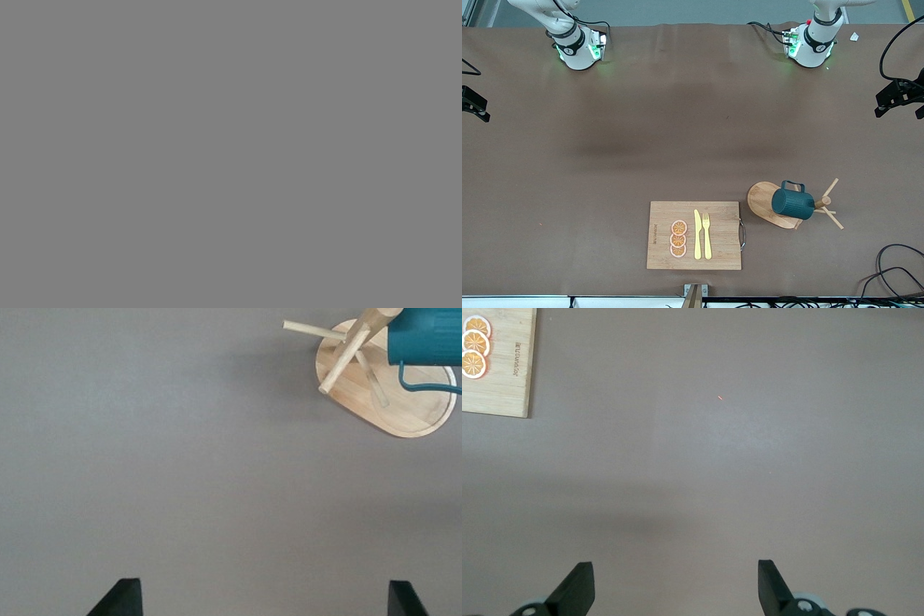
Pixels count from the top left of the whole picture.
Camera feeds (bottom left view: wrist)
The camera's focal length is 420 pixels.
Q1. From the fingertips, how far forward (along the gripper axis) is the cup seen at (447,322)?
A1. approx. 21.1 cm

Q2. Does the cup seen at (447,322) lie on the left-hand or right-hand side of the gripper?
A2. right

